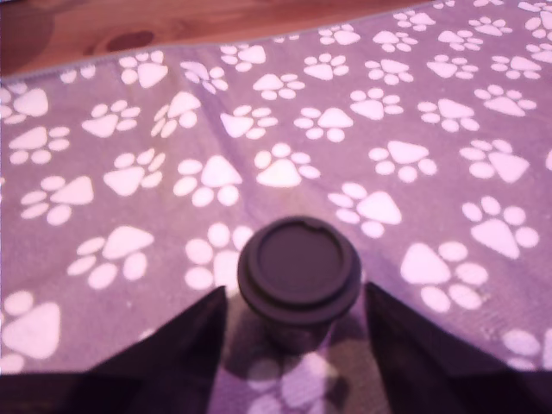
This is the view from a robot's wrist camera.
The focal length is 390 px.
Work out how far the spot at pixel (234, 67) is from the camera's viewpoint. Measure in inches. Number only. 10.1
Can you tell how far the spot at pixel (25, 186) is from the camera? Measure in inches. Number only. 7.3
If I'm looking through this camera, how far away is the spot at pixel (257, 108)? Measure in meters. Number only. 0.228
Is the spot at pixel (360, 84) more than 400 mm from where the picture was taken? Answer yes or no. No
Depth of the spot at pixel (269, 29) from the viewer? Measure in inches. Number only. 11.8
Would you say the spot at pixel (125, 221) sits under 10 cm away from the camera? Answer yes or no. No
